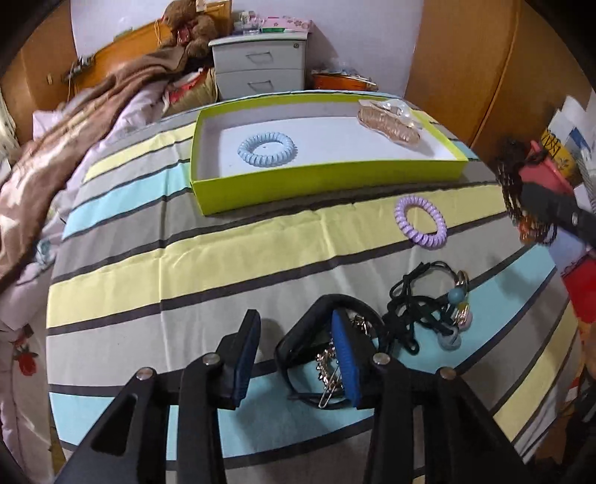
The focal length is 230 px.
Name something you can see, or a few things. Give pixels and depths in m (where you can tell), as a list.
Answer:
- white floor (326, 144): 0.223 m
- lilac spiral coil hair tie (420, 219)
- metal clip (327, 368): 0.114 m

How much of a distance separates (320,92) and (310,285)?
1.148 feet

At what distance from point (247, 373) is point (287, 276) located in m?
0.072

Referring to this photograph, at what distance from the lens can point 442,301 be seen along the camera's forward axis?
0.447ft

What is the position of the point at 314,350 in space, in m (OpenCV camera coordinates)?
(0.011, 0.053, 0.122)

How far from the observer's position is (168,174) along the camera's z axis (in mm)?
198

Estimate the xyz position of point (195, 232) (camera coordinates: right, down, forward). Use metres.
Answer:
(-0.075, -0.018, 0.161)

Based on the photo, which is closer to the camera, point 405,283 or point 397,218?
point 405,283

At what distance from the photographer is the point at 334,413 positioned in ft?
0.337

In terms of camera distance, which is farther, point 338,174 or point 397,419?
point 338,174

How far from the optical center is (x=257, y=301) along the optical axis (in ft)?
0.447

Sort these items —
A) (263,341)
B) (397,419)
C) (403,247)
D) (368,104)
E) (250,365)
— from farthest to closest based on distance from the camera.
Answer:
(368,104) → (403,247) → (263,341) → (250,365) → (397,419)

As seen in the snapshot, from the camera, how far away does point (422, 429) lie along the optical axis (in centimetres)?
9.3

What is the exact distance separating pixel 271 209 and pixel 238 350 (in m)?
0.116

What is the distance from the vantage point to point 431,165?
179mm

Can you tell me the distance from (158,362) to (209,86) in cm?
105.6

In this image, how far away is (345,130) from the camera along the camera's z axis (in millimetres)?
242

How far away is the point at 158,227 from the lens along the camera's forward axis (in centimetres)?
16.3
